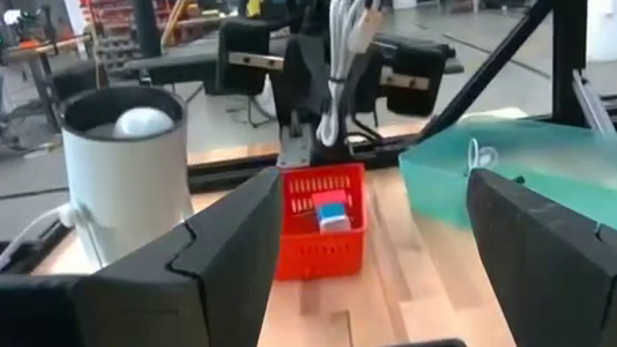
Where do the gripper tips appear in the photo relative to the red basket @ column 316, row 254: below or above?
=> Above
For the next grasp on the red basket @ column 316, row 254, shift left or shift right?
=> Left
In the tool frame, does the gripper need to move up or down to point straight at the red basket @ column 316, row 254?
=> Down
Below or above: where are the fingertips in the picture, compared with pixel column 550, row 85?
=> Below
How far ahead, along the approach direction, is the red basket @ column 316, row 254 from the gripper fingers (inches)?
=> 9.6 inches
